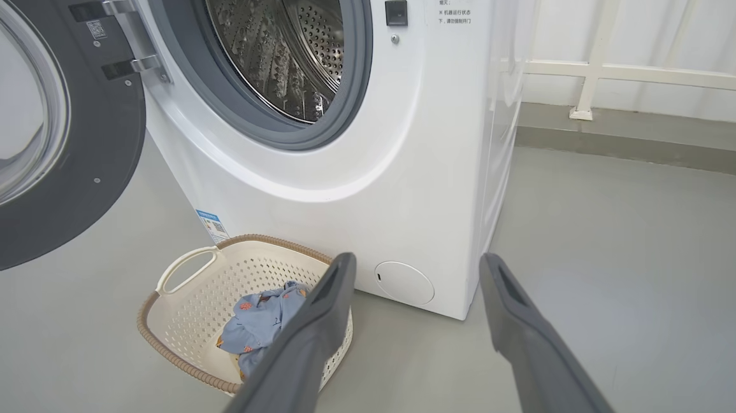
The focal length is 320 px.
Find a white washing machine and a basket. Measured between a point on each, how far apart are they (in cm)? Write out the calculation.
White washing machine: pixel (352, 107), depth ≈ 37.1 cm
Basket: pixel (185, 314), depth ≈ 49.1 cm
Gap across the image ≈ 40.4 cm
Depth gap = 49.1 − 37.1 = 12.0 cm
Total distance = √(gap across the image² + depth gap²) = √(40.4² + 12.0²) = 42.1 cm
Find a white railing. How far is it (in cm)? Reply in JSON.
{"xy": [593, 69], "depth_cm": 93.3}
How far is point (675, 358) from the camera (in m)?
0.459
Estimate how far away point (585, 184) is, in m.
0.861
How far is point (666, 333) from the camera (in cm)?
49.3
